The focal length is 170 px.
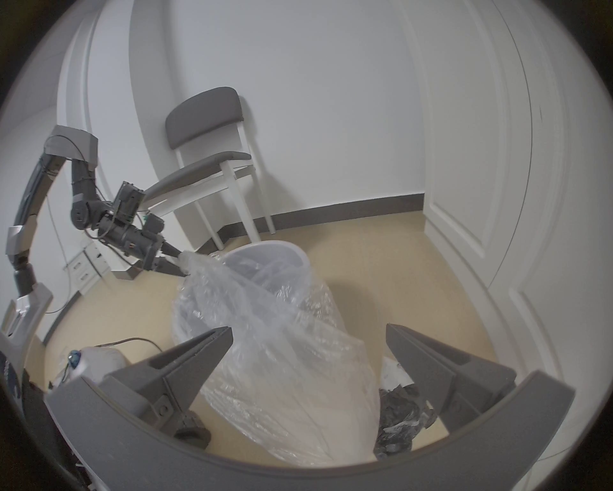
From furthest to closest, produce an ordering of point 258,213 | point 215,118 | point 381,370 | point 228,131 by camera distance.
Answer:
point 258,213
point 228,131
point 215,118
point 381,370

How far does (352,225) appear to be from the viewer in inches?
31.22

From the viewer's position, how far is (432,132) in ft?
1.186

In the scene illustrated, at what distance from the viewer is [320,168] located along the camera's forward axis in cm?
72.8

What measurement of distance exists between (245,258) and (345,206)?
2.050 feet

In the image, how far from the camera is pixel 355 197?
2.569 ft

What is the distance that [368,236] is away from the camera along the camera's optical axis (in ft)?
2.242

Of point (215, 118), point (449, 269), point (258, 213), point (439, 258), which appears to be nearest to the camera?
point (449, 269)

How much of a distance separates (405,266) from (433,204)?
23.9cm

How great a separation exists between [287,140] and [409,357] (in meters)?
0.818

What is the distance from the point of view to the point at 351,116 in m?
0.576

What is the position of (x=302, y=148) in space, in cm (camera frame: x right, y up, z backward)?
(-1.8, 43.9, -68.5)

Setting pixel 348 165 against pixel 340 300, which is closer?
pixel 340 300

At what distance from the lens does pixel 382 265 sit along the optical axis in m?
0.527

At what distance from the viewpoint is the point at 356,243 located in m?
0.670

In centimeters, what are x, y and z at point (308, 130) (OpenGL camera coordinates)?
(0.6, 50.5, -63.5)

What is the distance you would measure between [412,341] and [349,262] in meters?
0.524

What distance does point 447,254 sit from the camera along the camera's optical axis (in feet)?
1.452

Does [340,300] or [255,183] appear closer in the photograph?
[340,300]

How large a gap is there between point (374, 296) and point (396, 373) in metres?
0.234

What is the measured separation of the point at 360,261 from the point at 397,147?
54.2 centimetres

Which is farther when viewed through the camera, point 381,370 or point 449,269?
point 449,269

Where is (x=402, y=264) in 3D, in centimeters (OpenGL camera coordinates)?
(31.9, -6.2, -50.6)
